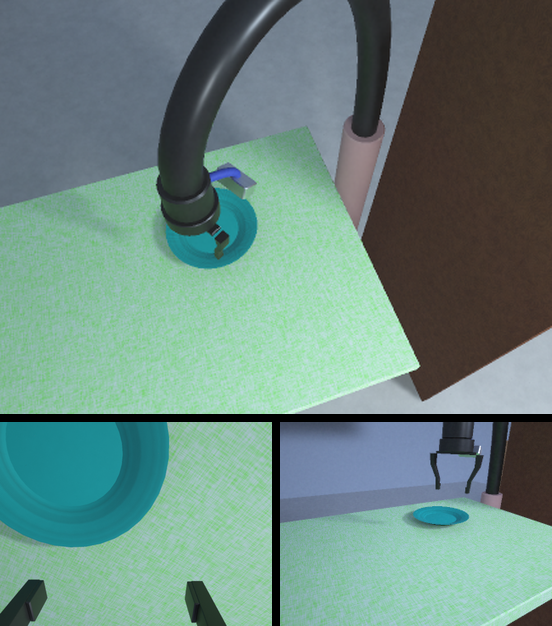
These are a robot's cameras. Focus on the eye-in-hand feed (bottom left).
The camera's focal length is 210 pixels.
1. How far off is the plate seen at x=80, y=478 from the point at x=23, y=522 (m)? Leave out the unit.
0.069
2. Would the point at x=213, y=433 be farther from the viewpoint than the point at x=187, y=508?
no
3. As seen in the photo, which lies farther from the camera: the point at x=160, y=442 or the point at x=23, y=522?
point at x=23, y=522
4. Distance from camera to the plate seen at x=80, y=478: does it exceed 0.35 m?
no
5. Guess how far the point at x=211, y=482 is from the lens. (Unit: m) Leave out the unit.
0.193
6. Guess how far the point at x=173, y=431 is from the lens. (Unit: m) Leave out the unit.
0.175
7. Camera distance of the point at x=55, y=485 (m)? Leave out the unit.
0.191
